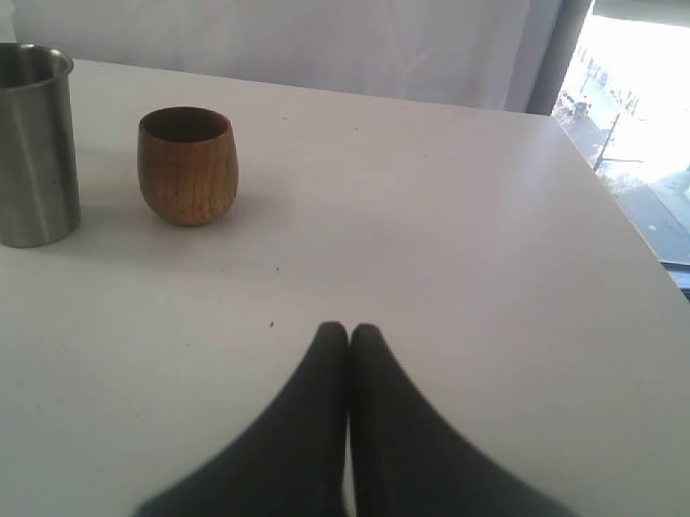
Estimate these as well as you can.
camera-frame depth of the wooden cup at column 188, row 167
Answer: 16.4 inches.
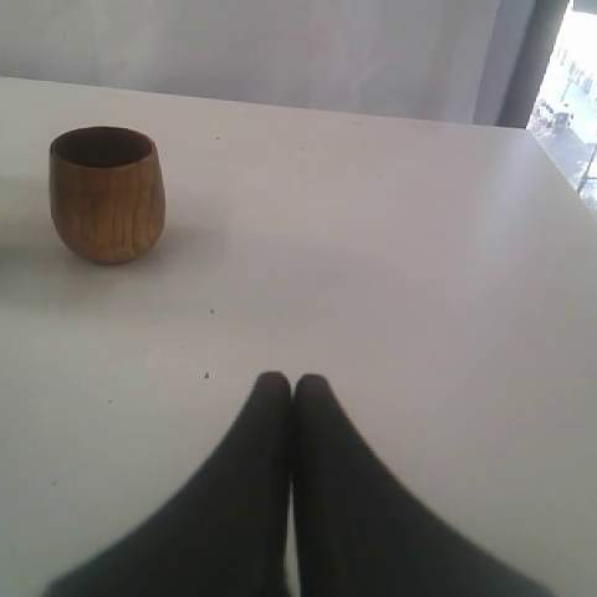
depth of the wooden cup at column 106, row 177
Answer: 16.2 inches.
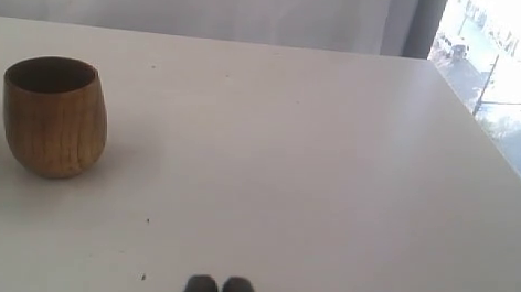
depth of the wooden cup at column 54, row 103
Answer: 16.2 inches.
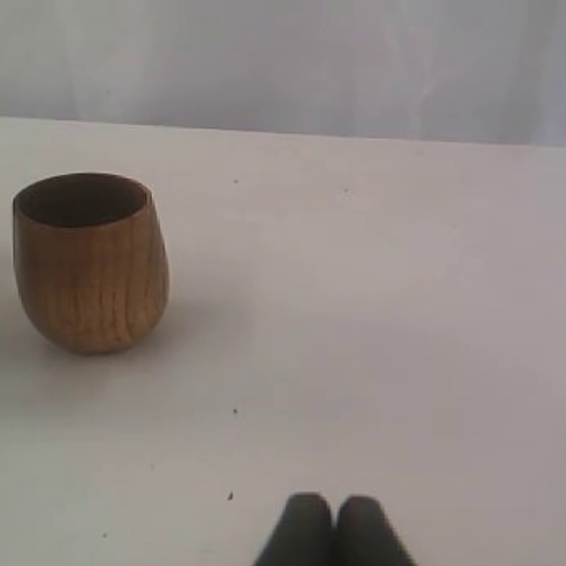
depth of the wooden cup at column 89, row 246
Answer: 16.3 inches.
